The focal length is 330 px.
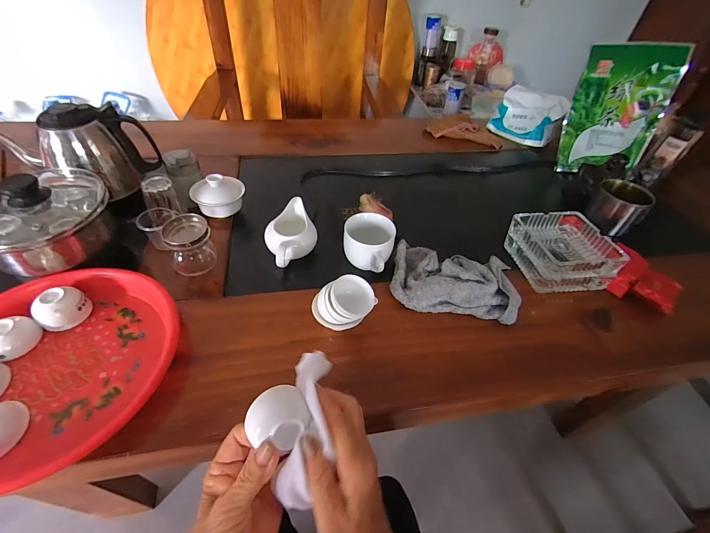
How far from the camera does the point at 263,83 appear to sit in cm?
152.6

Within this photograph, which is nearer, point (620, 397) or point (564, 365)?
point (564, 365)

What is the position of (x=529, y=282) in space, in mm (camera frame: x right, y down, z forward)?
(269, 24, 512)

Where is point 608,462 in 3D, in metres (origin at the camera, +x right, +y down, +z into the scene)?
(0.809, 0.624, 1.061)

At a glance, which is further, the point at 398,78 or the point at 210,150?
the point at 398,78

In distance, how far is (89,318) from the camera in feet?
1.399

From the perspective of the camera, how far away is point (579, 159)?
0.760m

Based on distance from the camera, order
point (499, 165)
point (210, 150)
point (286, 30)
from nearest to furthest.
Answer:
point (210, 150) → point (499, 165) → point (286, 30)

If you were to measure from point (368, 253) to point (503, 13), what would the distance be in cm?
163.5

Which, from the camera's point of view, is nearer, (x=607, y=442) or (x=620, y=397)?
(x=620, y=397)

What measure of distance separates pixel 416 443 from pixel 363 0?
1660mm

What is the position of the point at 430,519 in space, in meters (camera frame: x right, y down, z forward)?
(0.196, 0.656, 0.863)

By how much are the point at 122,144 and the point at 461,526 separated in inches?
44.93

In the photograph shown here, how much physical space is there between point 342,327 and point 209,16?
1.367m

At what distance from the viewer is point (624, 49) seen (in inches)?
25.98

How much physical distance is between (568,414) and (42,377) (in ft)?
4.234

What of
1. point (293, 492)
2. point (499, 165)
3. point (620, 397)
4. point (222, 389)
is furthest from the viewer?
point (620, 397)

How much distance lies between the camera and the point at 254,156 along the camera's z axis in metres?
0.740

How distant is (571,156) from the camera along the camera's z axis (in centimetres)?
76.8

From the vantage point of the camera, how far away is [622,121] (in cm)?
71.7

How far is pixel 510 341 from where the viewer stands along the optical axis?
44.4 centimetres

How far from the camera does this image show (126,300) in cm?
45.1

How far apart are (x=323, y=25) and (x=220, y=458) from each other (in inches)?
64.09
